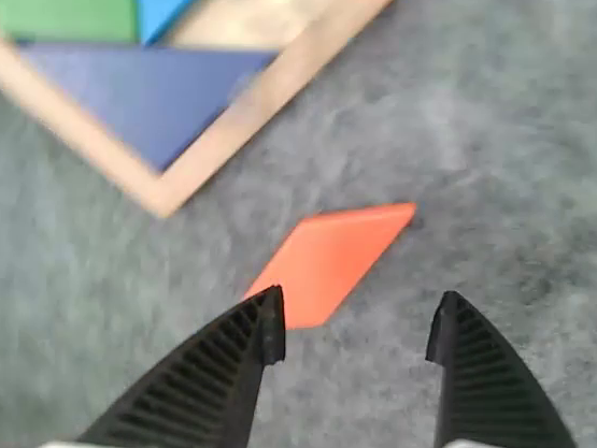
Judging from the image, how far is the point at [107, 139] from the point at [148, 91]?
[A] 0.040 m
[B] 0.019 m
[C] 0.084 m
[B]
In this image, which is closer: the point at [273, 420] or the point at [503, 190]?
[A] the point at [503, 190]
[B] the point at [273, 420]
[A]
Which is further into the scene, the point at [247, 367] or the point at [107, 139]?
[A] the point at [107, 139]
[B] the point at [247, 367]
[A]
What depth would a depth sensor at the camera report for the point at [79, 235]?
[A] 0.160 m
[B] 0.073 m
[A]
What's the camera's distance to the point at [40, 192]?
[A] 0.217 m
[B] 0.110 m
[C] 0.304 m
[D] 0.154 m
[D]
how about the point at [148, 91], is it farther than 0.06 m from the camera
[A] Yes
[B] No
[A]
